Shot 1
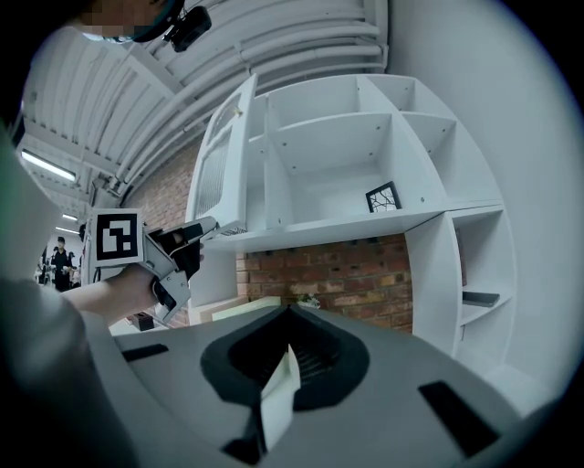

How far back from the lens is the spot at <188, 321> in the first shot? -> 671 millimetres
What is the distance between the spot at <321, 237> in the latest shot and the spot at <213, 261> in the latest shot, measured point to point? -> 380 millimetres
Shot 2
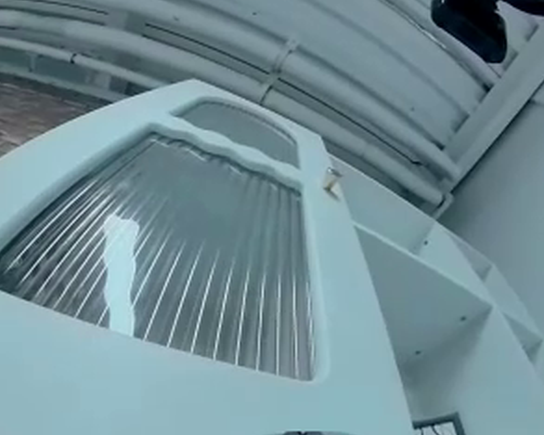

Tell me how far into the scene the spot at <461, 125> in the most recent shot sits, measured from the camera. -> 1506 millimetres
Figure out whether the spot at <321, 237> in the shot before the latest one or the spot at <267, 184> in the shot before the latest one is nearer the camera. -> the spot at <267, 184> in the shot before the latest one
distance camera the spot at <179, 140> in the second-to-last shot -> 1102 millimetres
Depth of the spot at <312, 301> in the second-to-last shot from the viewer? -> 471 millimetres
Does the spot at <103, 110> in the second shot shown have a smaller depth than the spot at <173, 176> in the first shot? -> yes
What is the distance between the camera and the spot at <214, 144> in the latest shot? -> 316 millimetres
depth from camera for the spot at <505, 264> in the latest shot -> 986 millimetres
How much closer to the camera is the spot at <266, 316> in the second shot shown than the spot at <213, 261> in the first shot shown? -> 297 millimetres
